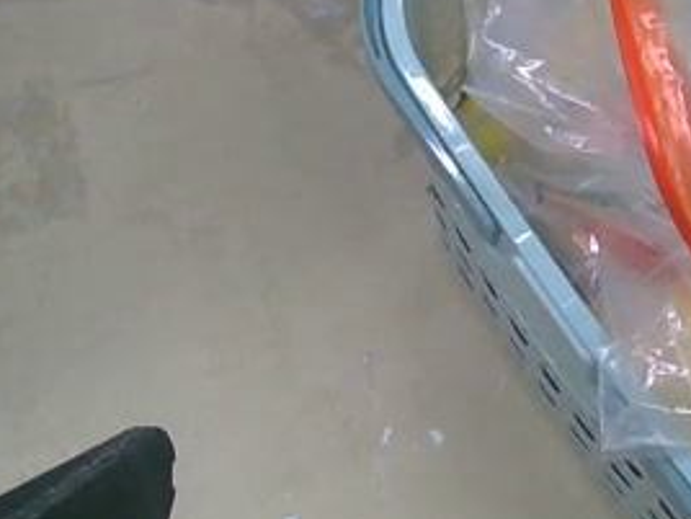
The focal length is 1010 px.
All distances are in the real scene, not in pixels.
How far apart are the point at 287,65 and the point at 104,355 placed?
0.556ft

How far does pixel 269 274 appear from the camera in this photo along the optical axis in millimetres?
477

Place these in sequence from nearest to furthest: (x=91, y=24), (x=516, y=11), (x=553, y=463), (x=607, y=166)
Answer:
(x=607, y=166) → (x=516, y=11) → (x=553, y=463) → (x=91, y=24)

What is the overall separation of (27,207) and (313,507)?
0.647 feet

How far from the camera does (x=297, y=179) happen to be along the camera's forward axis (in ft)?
1.627

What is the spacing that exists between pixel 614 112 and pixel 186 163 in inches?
10.67

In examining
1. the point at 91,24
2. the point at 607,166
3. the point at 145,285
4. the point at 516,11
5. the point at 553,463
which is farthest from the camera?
the point at 91,24

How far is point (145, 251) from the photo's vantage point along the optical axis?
0.485m

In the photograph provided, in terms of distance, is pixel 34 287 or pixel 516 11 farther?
pixel 34 287

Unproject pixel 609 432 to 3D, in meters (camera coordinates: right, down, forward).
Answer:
(0.073, 0.048, 0.268)

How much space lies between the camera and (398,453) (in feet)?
1.436

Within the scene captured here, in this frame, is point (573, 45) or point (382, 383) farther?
point (382, 383)

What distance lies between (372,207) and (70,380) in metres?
0.155

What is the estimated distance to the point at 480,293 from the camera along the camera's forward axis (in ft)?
1.511

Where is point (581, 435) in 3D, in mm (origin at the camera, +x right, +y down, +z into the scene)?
(95, 71, 397)

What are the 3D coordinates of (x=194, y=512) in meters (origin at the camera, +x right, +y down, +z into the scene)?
(-0.061, 0.106, 0.434)

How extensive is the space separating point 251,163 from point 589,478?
0.719 feet

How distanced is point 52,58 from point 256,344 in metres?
0.188

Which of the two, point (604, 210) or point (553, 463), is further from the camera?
point (553, 463)

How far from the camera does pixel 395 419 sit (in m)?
0.444

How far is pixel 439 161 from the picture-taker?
0.305m

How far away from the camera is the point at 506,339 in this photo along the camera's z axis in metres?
0.453

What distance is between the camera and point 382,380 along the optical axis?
1.481 ft
